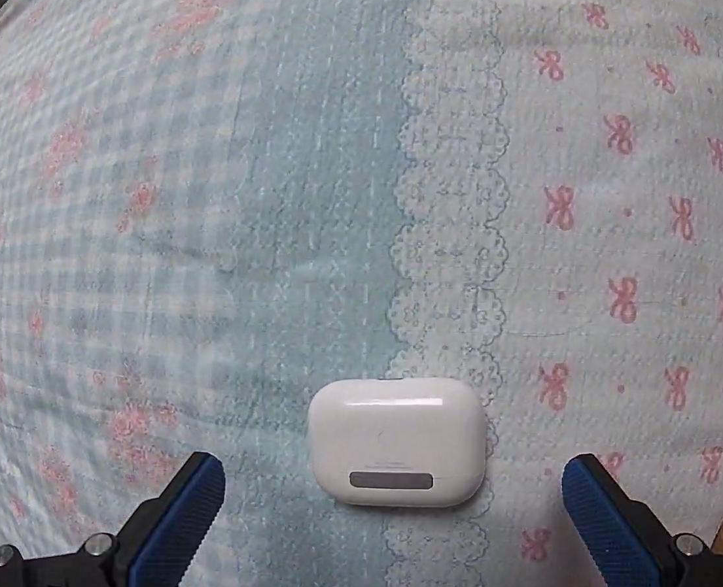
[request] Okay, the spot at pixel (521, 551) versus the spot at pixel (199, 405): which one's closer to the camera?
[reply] the spot at pixel (521, 551)
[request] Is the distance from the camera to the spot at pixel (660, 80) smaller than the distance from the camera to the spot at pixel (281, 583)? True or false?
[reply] true
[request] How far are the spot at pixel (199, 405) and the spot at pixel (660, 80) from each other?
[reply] 229 millimetres
